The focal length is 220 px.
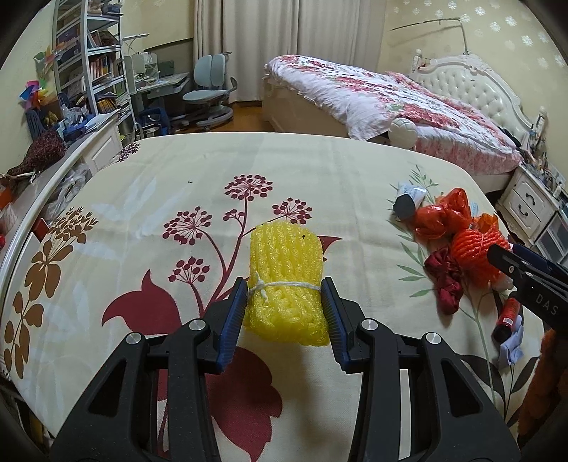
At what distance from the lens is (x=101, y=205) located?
0.749ft

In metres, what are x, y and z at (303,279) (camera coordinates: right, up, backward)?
(0.009, -0.024, -0.105)

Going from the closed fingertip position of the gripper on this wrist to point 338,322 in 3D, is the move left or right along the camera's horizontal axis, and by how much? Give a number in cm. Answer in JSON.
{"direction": "right", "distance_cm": 2.1}

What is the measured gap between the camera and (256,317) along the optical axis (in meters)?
0.090

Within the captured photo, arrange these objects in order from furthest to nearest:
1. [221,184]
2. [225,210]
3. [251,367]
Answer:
[221,184]
[225,210]
[251,367]

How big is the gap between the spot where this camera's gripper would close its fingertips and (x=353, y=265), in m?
0.082

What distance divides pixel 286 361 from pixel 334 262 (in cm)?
9.4

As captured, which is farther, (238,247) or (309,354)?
(238,247)

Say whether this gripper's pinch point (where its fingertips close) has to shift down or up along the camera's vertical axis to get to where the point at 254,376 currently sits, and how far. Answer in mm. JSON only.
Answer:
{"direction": "down", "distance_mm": 62}

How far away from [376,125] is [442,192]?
397mm

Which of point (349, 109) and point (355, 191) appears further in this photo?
point (349, 109)

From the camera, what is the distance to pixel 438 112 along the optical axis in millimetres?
787

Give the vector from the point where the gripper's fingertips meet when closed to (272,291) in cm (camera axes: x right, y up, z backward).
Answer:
(-0.5, 0.7, 3.3)

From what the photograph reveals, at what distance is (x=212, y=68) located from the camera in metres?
1.759

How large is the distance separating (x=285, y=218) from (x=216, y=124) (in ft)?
7.192

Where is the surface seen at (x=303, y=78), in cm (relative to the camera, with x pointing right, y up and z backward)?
(10.3, 84.7, -101.9)

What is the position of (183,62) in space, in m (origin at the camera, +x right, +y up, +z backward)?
(-1.220, 2.018, -1.851)

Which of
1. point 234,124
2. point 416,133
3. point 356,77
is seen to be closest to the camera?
point 416,133

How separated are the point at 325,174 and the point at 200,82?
7.973 ft

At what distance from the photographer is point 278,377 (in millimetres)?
121

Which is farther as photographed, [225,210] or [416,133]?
[416,133]

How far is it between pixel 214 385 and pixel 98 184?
1.166 ft

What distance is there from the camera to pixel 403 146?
0.557 metres

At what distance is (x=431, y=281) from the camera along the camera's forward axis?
17.2 centimetres

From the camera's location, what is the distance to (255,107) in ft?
8.126

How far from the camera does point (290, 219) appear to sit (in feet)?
0.725

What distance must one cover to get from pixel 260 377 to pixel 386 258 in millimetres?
150
